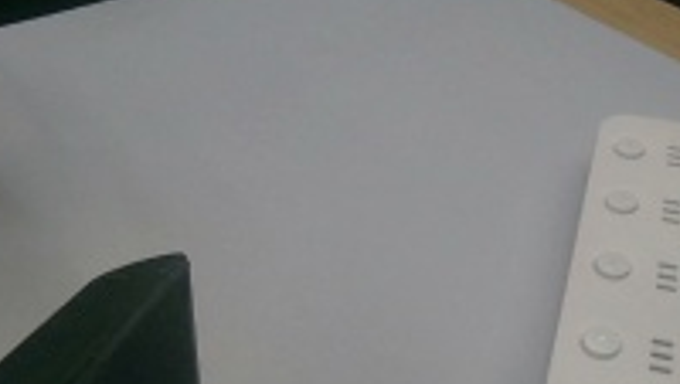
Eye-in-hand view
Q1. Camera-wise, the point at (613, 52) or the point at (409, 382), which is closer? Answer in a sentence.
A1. Of the point at (613, 52) and the point at (409, 382), the camera is closer to the point at (409, 382).

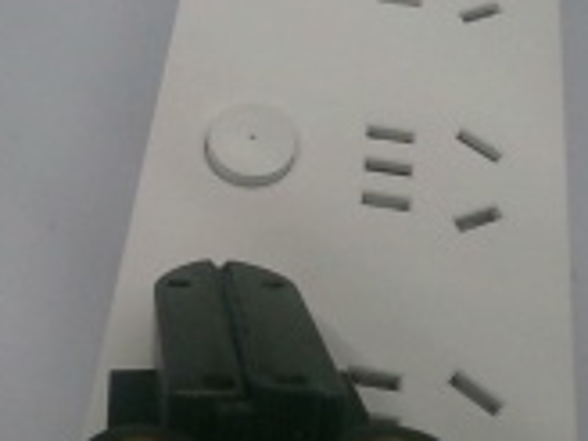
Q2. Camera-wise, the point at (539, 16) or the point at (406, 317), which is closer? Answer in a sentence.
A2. Of the point at (539, 16) and the point at (406, 317), the camera is closer to the point at (406, 317).

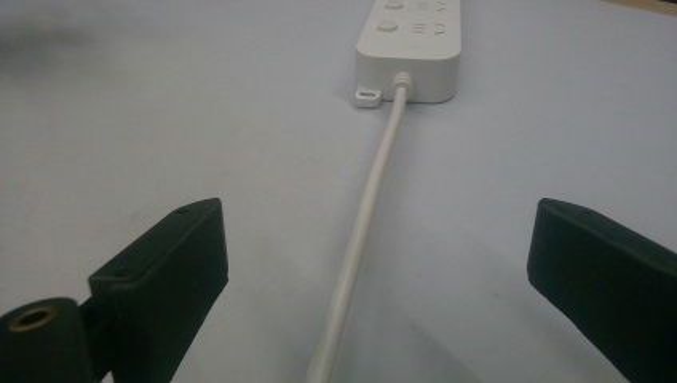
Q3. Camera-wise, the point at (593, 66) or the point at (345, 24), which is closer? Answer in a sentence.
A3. Of the point at (593, 66) and the point at (345, 24), the camera is closer to the point at (593, 66).

